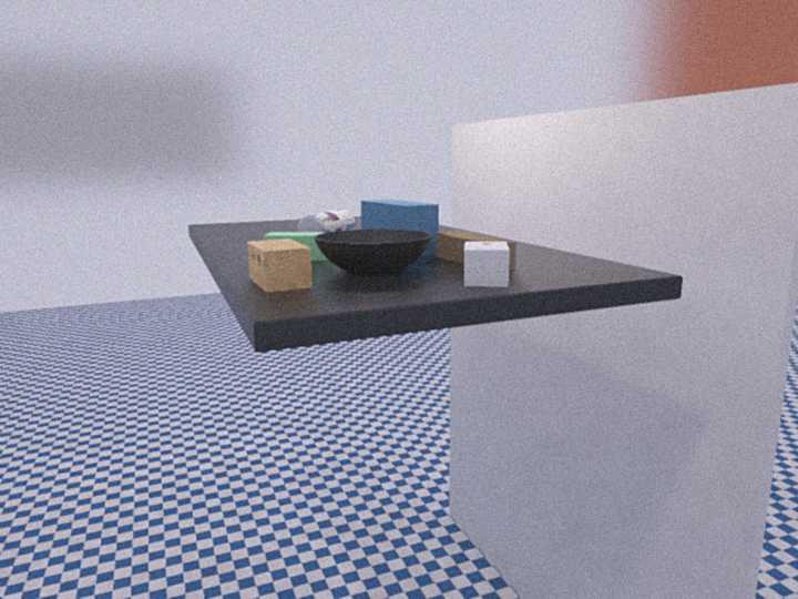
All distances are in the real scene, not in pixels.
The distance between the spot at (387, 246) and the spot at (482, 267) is 12 centimetres.
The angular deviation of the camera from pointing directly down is 77°.
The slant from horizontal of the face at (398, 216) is 90°.
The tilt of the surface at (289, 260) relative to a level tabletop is 90°.
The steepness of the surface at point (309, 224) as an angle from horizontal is 89°.
